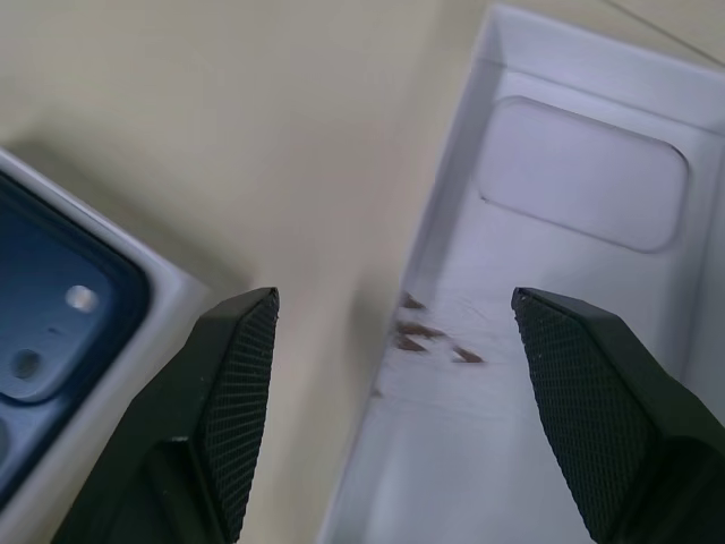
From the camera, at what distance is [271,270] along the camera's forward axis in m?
0.139

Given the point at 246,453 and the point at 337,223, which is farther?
the point at 337,223

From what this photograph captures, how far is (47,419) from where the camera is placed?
109mm

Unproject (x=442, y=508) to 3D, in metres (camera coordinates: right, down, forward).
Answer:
(0.024, 0.067, 0.125)

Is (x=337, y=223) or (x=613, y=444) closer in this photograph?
(x=613, y=444)

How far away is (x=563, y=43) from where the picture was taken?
156mm

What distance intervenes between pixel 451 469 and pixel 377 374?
34 mm

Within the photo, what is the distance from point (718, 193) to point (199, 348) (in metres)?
0.169

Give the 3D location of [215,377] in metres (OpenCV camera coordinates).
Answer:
(-0.020, 0.015, 0.064)

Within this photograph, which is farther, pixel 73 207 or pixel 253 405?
pixel 73 207

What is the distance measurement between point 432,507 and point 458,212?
0.291ft

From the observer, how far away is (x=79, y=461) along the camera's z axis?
118 millimetres

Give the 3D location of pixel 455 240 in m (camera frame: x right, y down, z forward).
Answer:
(0.032, -0.010, 0.142)

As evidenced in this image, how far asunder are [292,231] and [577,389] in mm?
95

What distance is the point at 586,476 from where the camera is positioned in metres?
0.071

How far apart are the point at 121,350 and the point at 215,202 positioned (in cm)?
5.3

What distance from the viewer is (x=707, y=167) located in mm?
149

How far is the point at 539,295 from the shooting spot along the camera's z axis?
92 millimetres

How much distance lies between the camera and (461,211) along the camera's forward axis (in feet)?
0.474

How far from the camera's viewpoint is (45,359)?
111 mm

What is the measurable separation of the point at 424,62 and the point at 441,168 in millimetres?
39
